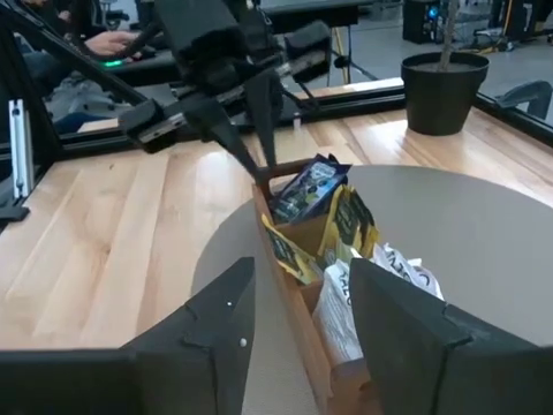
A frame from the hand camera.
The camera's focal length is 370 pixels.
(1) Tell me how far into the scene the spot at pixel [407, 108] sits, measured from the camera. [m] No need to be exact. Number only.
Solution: 0.59
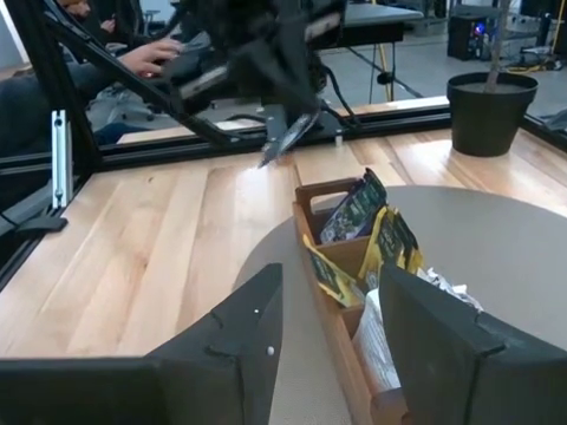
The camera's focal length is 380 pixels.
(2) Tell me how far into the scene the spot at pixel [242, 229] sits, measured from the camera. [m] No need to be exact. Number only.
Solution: 0.46
